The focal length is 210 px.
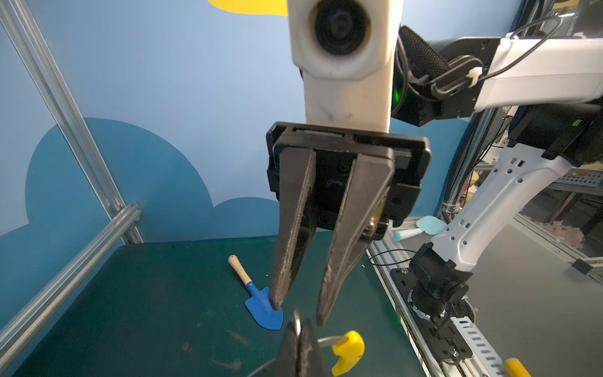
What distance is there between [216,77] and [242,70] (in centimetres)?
5.8

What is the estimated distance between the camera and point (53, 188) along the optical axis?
0.433m

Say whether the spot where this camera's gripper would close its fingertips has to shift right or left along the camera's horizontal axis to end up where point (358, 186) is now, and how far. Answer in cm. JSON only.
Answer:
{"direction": "right", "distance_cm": 3.5}

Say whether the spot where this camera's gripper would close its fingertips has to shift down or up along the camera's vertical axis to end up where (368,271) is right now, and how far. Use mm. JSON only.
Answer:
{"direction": "down", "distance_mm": 96}

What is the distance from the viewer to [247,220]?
2.123 feet

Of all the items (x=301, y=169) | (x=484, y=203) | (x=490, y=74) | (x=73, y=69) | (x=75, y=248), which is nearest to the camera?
(x=301, y=169)

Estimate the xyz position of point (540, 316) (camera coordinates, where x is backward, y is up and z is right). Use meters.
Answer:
(-0.456, -0.212, 0.527)

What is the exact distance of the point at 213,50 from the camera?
1.432 feet

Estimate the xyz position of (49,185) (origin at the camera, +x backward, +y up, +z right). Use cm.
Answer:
(-42.5, 4.8, -49.6)

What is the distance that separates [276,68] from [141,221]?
20.99 inches

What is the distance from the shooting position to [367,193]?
0.384ft

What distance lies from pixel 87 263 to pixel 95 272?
0.278 feet

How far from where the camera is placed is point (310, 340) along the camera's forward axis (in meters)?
0.079

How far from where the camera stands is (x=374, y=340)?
1.348 feet

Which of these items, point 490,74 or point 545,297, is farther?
point 545,297

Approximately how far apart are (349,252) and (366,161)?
5.1cm

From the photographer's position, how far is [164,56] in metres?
0.431

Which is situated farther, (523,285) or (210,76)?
(523,285)

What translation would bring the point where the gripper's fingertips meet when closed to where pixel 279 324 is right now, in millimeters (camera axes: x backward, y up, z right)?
(-335, -165, -34)

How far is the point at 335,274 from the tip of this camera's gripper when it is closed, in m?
0.031

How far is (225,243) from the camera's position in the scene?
1.999ft

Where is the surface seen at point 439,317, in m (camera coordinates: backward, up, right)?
(-0.433, -0.204, 0.293)

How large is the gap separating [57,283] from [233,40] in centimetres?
56.4

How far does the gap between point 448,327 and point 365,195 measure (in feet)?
1.516

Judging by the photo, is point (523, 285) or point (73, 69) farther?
point (523, 285)

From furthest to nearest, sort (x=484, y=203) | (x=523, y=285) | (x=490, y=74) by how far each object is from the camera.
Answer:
(x=523, y=285) → (x=484, y=203) → (x=490, y=74)

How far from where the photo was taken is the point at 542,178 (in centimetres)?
28.4
